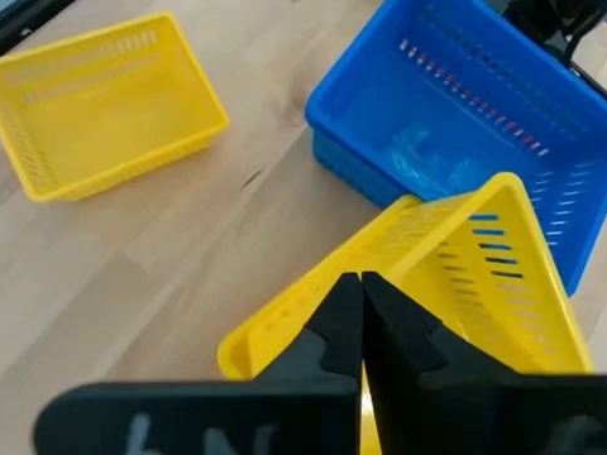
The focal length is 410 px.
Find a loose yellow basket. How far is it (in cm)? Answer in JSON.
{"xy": [95, 101], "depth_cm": 35.9}
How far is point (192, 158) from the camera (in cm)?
37.3
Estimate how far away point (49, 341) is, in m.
0.318
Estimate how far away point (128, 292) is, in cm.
33.8
